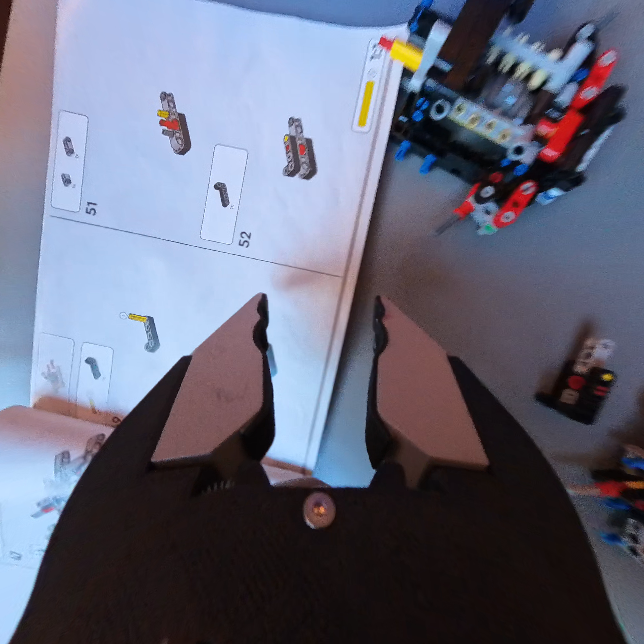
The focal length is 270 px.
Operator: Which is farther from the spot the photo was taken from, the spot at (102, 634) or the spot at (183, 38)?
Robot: the spot at (183, 38)
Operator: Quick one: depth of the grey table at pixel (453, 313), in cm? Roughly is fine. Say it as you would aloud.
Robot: sixteen centimetres
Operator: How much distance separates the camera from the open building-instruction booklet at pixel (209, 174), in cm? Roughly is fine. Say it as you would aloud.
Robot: sixteen centimetres
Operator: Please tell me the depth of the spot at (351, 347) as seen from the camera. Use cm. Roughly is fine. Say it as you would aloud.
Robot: seventeen centimetres
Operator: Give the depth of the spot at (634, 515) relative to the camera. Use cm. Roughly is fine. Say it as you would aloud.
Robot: sixteen centimetres
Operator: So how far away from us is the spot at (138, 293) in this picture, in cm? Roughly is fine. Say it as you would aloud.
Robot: seventeen centimetres
